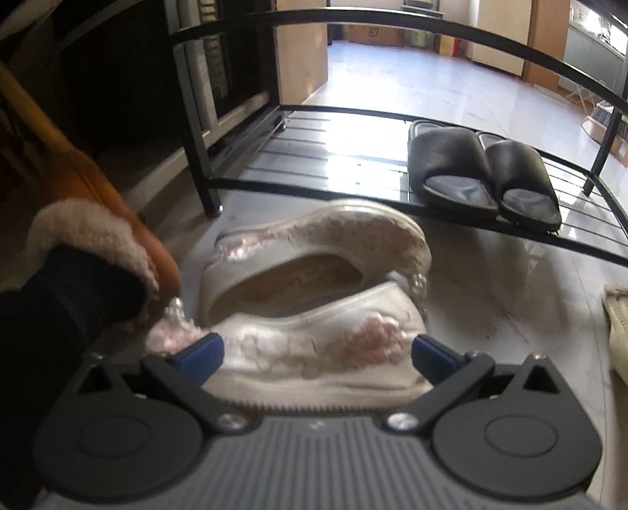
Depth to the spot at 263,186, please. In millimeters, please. 349 millimeters
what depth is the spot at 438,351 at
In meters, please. 0.110 meters
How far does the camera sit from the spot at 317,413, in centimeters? 18.1 centimeters
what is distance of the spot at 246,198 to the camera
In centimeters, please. 42.7 centimeters
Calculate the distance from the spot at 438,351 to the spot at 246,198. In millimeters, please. 380 millimeters
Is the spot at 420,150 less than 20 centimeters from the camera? no
